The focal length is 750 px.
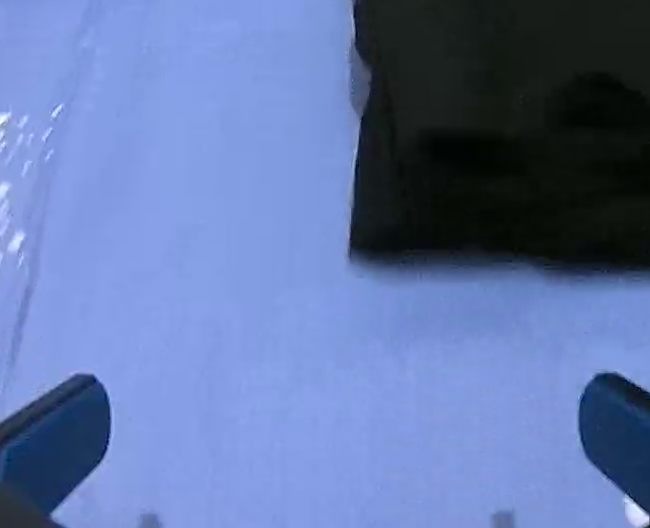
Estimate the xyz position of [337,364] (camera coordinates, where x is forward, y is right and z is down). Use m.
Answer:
(0.238, 0.004, 0.032)

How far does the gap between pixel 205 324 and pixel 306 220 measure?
0.178 ft

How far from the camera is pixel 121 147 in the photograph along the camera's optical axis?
0.309 meters

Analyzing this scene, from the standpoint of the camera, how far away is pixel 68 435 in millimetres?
120

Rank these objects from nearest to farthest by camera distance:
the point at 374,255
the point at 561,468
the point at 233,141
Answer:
the point at 561,468 < the point at 374,255 < the point at 233,141

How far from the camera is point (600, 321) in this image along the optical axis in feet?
0.771

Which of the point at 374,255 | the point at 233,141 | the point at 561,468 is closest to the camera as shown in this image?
the point at 561,468

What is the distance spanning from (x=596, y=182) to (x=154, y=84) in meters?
0.204

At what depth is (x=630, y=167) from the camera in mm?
216

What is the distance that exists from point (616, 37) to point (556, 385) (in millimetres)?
112

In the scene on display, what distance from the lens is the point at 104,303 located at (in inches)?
10.29

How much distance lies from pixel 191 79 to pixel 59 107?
6.4 cm

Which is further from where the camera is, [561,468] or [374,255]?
[374,255]

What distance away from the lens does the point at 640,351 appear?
0.226 metres

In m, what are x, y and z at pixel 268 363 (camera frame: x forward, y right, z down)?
(0.242, -0.018, 0.032)

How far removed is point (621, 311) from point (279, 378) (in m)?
0.114

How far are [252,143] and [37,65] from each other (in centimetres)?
13.6

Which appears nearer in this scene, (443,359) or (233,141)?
(443,359)

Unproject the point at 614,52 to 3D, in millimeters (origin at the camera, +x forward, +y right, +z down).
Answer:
(215, 90, -65)

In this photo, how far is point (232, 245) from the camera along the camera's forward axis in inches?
10.70

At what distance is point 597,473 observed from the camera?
20.5 centimetres

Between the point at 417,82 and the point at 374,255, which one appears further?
the point at 374,255

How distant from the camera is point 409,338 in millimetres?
241
